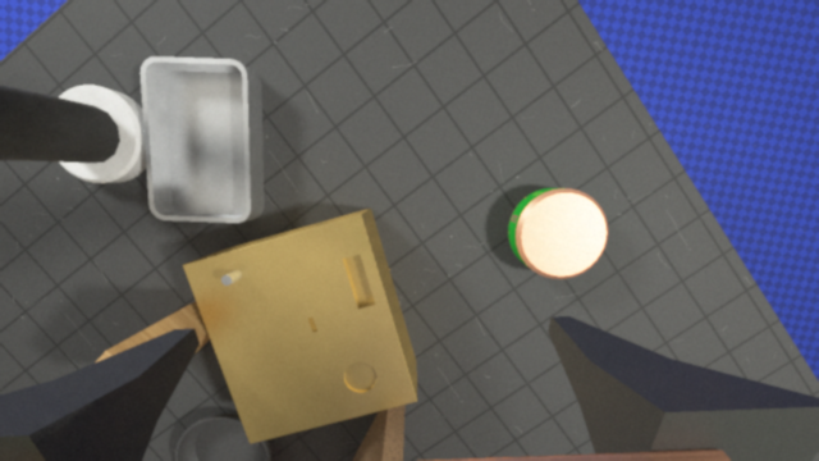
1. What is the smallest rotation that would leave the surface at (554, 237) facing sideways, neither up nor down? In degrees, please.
90°
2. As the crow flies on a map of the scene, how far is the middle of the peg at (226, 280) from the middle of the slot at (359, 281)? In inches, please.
4 inches
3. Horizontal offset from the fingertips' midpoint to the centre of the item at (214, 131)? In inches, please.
8 inches
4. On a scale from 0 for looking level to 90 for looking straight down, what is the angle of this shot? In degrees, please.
82°
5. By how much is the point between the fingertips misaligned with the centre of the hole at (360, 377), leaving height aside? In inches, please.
5 inches
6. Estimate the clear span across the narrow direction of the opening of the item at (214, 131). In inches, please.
3 inches
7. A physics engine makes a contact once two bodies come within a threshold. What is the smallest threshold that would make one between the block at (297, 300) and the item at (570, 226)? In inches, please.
5 inches
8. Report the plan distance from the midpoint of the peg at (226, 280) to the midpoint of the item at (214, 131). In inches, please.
5 inches
